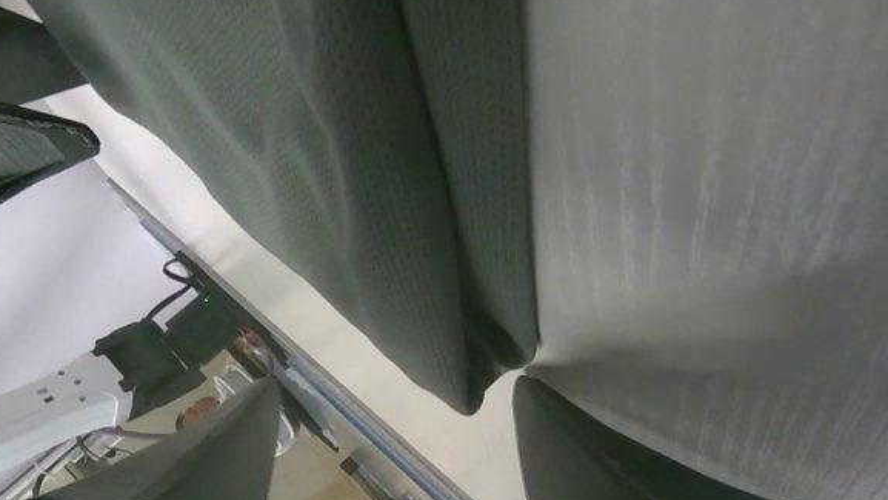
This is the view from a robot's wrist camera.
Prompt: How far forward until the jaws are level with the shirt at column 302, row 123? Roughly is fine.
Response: It's 0.02 m.

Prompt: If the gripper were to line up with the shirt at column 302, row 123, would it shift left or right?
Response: Left, that's it.

